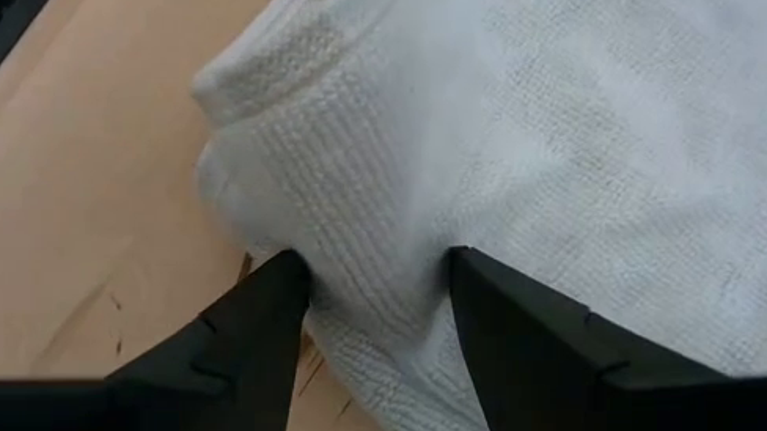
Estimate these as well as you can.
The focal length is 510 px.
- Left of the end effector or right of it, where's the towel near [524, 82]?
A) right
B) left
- A
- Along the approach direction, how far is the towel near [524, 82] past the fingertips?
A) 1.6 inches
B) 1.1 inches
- B
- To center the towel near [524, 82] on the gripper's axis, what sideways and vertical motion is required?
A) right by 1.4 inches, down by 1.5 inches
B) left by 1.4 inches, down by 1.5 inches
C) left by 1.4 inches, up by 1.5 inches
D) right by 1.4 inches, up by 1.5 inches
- D
